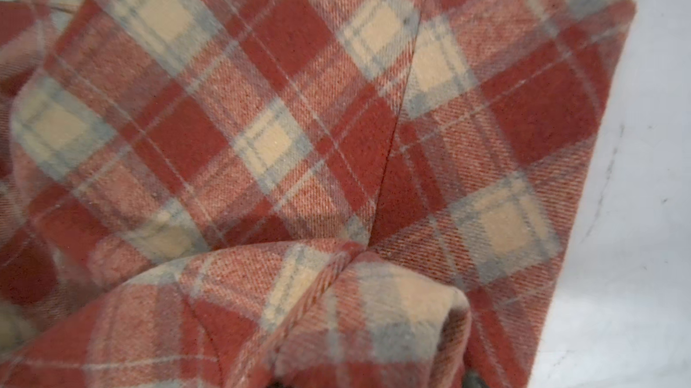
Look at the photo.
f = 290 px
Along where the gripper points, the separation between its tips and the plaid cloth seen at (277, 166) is 10.7 centimeters.
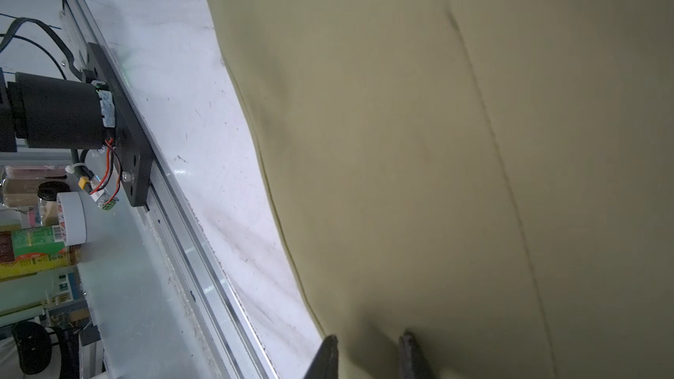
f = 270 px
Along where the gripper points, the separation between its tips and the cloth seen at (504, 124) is 0.8 centimeters.
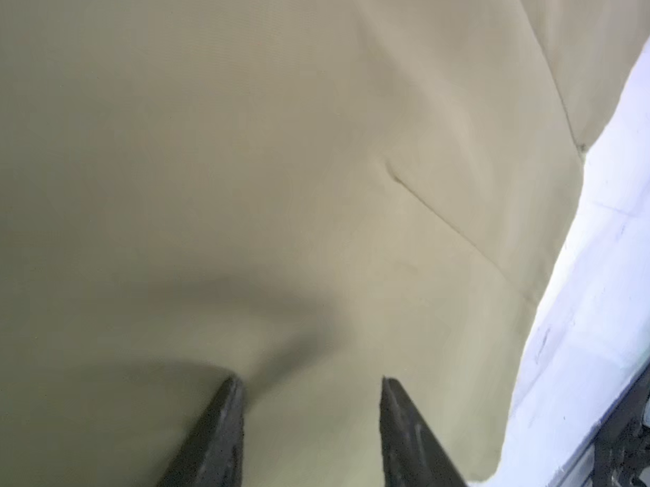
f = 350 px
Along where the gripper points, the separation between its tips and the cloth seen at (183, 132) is 1.4 centimeters.
